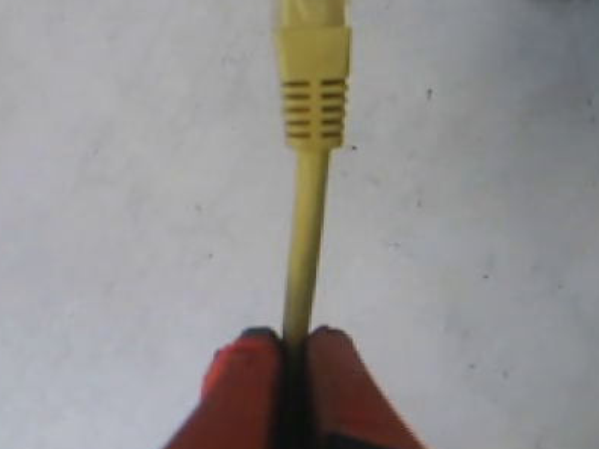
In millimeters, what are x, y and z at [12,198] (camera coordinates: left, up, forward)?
(84, 8, 218)

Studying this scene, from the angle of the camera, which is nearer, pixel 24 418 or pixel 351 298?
pixel 351 298

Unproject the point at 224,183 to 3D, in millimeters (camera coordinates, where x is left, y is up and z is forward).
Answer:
(21, 11, 205)

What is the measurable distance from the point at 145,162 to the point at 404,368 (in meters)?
0.091

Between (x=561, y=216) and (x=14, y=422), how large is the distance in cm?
16.6

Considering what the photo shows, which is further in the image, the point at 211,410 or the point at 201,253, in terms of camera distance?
the point at 201,253

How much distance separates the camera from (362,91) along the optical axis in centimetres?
19.5

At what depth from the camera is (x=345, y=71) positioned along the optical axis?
10.2 centimetres

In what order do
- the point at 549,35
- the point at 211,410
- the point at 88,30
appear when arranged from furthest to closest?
the point at 88,30, the point at 549,35, the point at 211,410

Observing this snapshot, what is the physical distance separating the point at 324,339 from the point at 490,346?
0.322 feet

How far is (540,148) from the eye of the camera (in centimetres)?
18.8

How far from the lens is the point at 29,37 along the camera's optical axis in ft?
0.696

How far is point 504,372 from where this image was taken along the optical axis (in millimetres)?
196

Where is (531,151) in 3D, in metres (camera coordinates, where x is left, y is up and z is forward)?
(-0.059, 0.018, 0.189)

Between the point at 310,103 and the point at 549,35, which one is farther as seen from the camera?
the point at 549,35

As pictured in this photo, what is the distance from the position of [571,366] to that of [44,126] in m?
0.158

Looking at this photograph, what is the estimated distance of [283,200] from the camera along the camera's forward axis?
0.203m

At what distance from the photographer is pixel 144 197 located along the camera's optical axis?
0.690 ft

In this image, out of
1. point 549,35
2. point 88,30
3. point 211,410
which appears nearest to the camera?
point 211,410

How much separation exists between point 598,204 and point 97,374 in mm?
145

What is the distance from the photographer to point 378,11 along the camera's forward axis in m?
0.192

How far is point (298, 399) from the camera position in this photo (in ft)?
0.353

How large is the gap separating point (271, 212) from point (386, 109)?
4.2 cm
